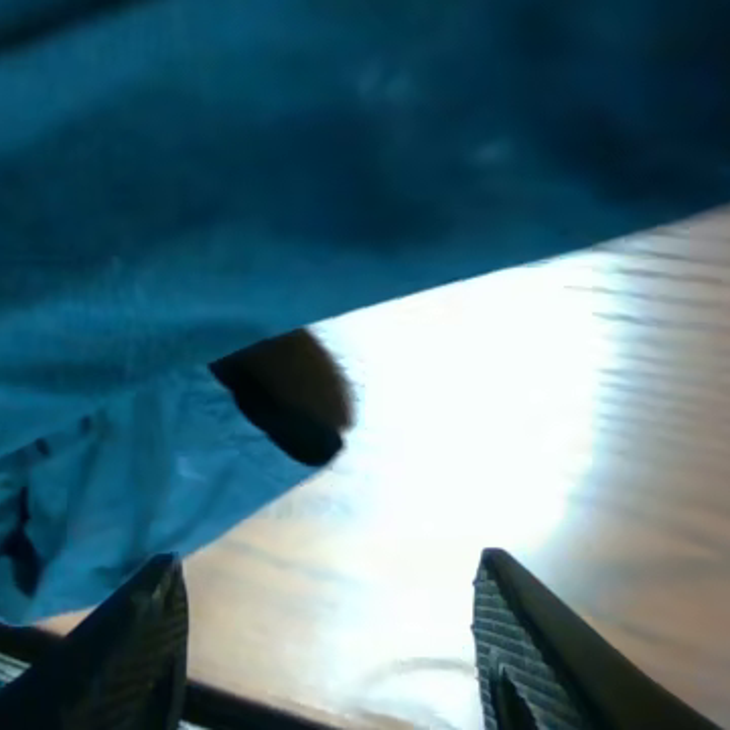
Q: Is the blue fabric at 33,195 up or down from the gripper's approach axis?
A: Up.
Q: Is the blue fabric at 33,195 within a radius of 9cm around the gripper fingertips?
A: No.
